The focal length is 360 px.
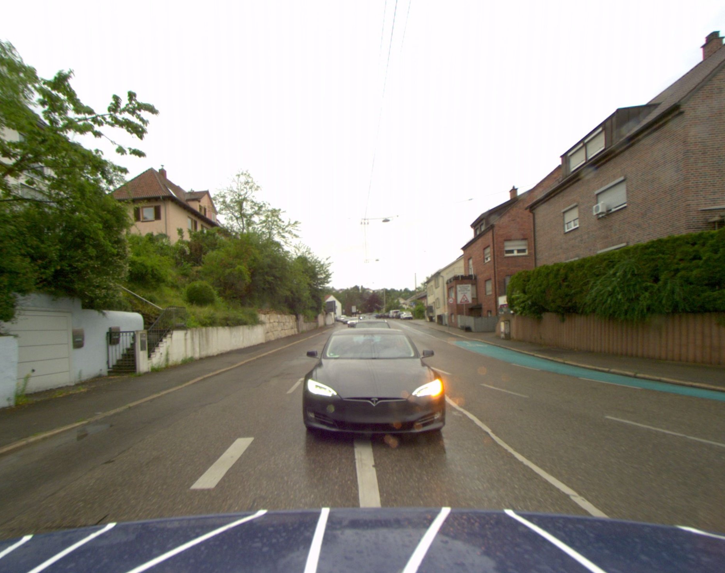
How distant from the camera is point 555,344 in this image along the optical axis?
57.5ft

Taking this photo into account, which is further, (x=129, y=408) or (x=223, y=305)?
(x=223, y=305)

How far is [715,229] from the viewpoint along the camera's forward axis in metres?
14.2

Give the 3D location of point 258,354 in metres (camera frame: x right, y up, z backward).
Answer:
(-5.54, -3.55, -17.84)

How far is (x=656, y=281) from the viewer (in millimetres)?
13160

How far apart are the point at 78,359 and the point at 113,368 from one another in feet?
4.89

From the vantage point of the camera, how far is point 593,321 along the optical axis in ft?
50.1

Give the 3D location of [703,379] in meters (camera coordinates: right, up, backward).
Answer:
(8.86, -2.51, -10.18)

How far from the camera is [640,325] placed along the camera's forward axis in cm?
1323

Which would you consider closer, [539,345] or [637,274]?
[637,274]

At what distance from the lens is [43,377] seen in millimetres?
8353

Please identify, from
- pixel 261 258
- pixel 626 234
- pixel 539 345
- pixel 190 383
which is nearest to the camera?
pixel 190 383

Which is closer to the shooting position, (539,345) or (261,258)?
(539,345)

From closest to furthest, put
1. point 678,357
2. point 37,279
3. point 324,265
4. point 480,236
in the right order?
1. point 37,279
2. point 678,357
3. point 480,236
4. point 324,265

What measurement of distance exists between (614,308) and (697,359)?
8.77 ft

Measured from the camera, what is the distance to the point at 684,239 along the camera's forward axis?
12232mm

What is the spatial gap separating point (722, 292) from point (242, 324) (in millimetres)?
19626

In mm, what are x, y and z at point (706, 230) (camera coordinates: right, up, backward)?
(11836, 1816, -14165)

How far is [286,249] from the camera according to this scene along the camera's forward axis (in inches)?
1408

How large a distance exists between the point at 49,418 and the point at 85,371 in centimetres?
438

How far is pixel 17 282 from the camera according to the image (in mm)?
6549

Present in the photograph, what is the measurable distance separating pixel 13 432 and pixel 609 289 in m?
17.2

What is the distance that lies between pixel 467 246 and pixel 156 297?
3168 cm
